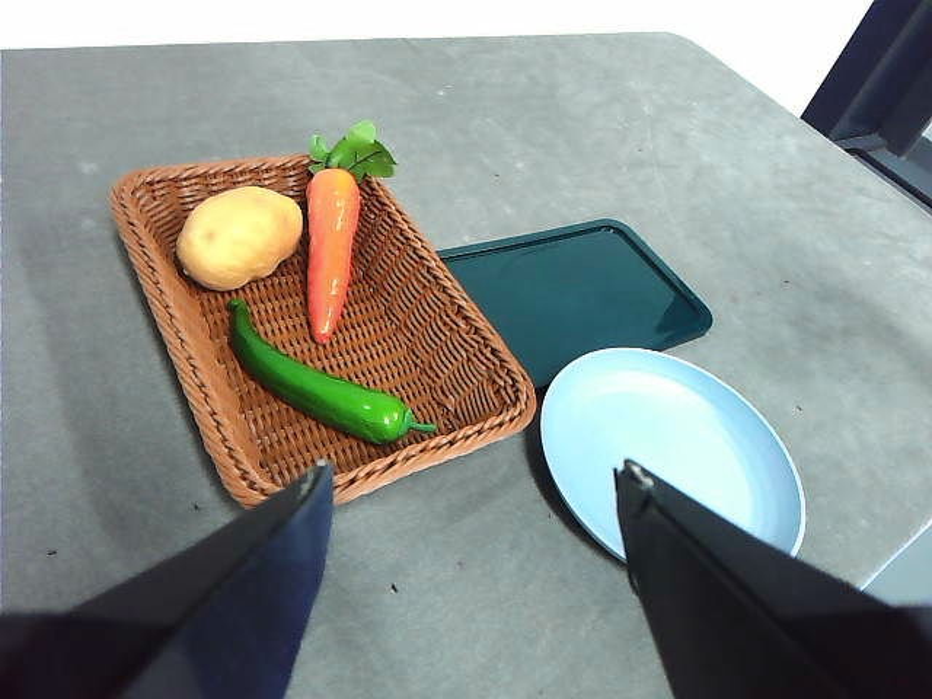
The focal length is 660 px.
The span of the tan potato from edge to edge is 6.3 cm.
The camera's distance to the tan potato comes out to 44.7 cm.
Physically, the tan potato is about 9.0 cm in length.
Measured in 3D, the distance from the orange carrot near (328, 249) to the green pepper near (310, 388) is 11.6 cm.
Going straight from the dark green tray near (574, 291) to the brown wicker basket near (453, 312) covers 17.2 cm.
